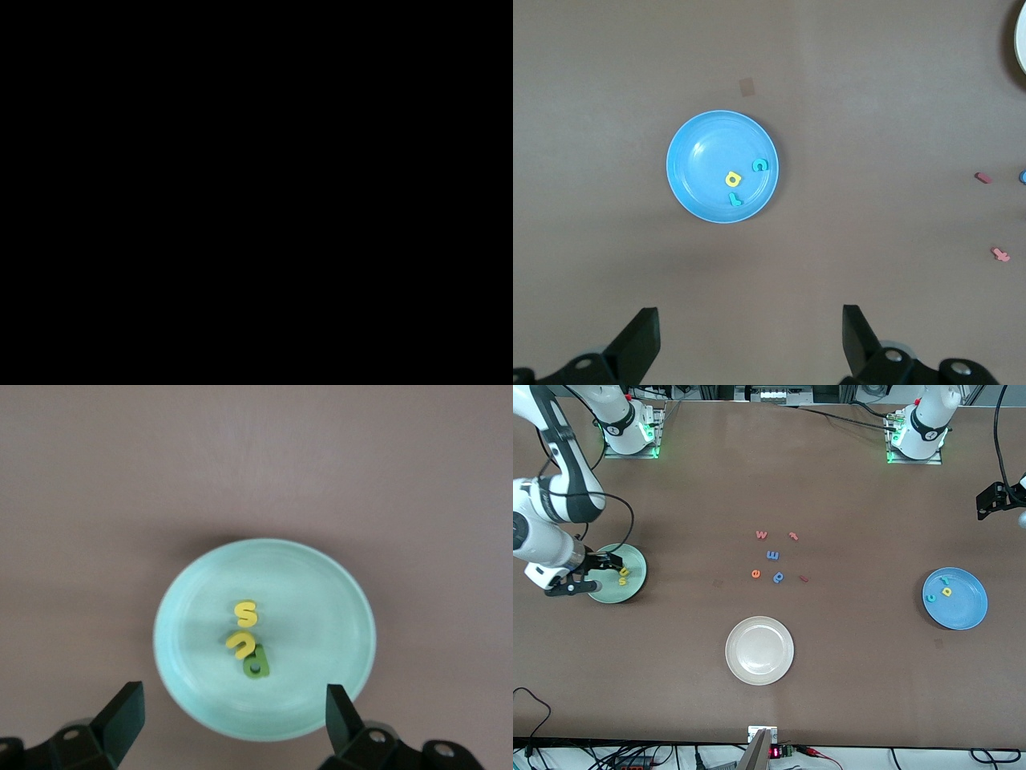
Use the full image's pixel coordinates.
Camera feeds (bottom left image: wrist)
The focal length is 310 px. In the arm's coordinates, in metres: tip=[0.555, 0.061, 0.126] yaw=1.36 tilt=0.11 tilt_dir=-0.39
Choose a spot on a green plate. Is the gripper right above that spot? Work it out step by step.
Green plate: pixel (321, 618)
Going straight down, the gripper lands at: (247, 613)
Offset right in the picture ≈ 0.069 m
Offset up in the picture ≈ -0.007 m
Picture right, in the arm's axes = (cos(yaw), sin(yaw)) = (cos(1.36), sin(1.36)) = (0.209, 0.978)
Picture up, in the arm's axes = (-sin(yaw), cos(yaw)) = (-0.978, 0.209)
Move = offset right × picture right + offset up × picture up = 0.069 × (0.209, 0.978) + (-0.007) × (-0.978, 0.209) = (0.021, 0.066) m
Goal = tip + move = (0.555, 0.061) + (0.021, 0.066) = (0.576, 0.127) m
Length of the move = √(0.021² + 0.066²) = 0.069 m
Lined up (within 0.02 m)? 0.069 ≥ 0.02, so no
